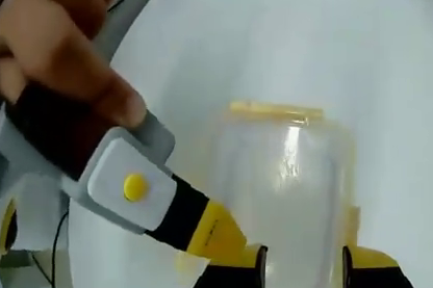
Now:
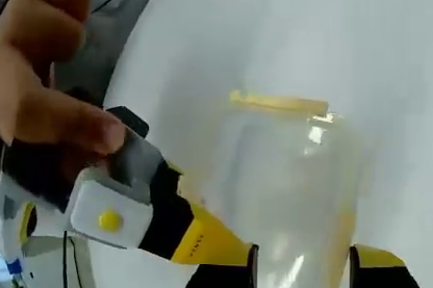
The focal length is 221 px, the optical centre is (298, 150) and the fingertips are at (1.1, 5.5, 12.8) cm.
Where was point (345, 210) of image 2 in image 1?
[340, 211]
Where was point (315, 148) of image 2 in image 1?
[310, 150]
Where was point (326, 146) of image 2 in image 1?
[321, 148]
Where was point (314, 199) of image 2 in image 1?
[311, 198]
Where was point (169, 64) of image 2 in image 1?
[163, 78]
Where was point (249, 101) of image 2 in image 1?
[247, 109]
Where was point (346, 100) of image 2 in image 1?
[331, 104]
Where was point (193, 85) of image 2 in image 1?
[188, 97]
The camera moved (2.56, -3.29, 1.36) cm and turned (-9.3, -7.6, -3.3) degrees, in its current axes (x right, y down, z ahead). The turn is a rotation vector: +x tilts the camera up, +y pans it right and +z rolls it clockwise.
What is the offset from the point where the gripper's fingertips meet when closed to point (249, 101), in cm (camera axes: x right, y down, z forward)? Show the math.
Same point in image 1: (247, 109)
Lens distortion: small
Without the rotation = (247, 109) rotated by (9.3, 7.6, 3.3) degrees = (279, 70)
Disparity in y = 70 − 101 = -31 px
Pixels from centre = 70 − 150 = -80 px
Depth = (focal length × move down − pixels from centre × move ahead) ÷ disparity = (221 × (-3.29) − (-80) × 1.36) ÷ (-31) = (-727.09 − (-108.8)) ÷ (-31) = -618.29 ÷ (-31) = 19.9 cm
Right of the camera ≈ -4.6 cm
Down from the camera ≈ -4.6 cm
From the fingertips = (right, down, depth) − fingertips = (-4.6, -4.6, 19.9) − (1.1, 5.5, 12.8) = (-5.7, -10.1, 7.1) cm
Is that point where the fingertips would close? no
